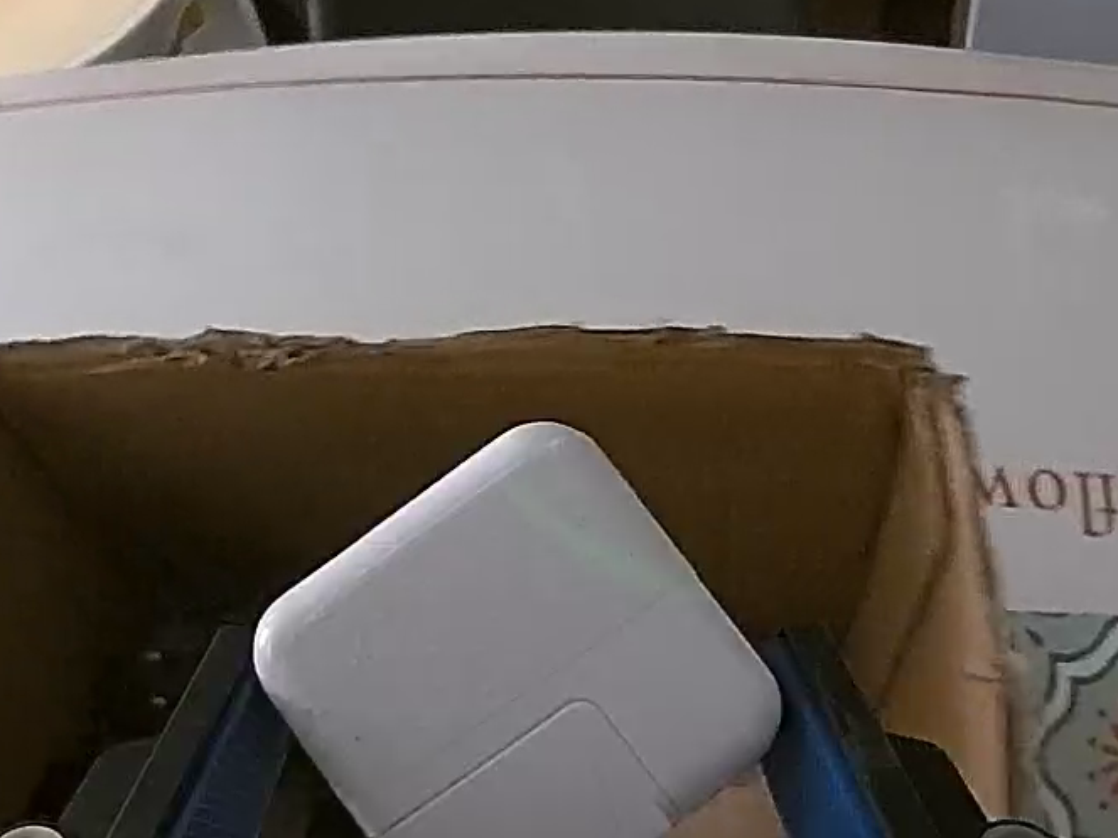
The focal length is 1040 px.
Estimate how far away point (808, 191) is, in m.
0.425
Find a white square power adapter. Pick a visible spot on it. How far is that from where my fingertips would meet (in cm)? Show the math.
Where the fingertips would meet: at (528, 672), depth ≈ 12.9 cm
White square power adapter: at (518, 682), depth ≈ 9.9 cm
Forward = object depth - fingertip depth = 9.9 - 12.9 = -3.0 cm
Right of the fingertips ≈ -0.1 cm
Down from the fingertips ≈ -0.8 cm
Total distance = sqrt(forward^2 + right^2 + down^2) = sqrt((-3.0)^2 + (-0.1)^2 + (-0.8)^2) = 3.1 cm
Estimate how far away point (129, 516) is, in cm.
27.8
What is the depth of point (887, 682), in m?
0.226
